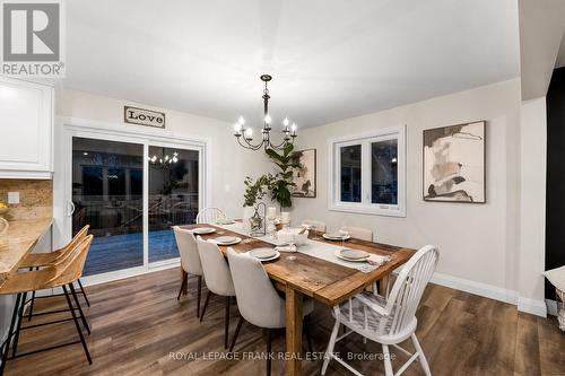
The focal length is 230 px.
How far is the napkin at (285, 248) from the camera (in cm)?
199.2
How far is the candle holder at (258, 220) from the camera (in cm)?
258.2
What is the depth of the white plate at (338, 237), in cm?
233.8
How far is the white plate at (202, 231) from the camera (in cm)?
263.1
